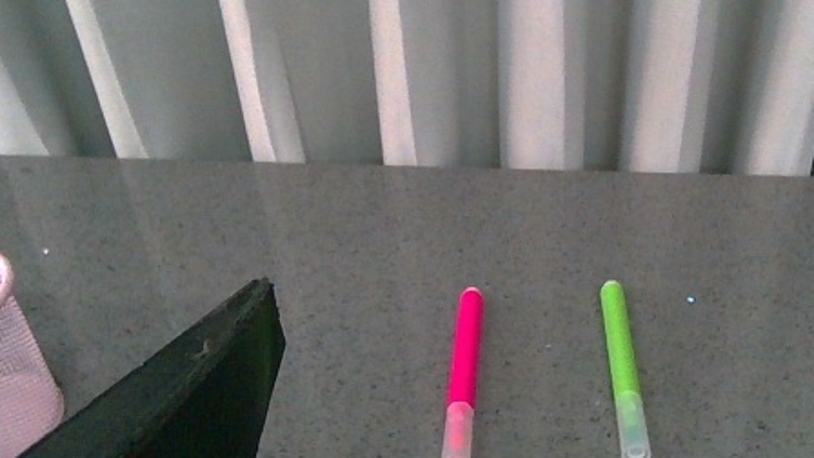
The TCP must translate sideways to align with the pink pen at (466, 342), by 0.034 m to the left.
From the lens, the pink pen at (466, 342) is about 0.451 m away.
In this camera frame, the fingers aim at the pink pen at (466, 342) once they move down.
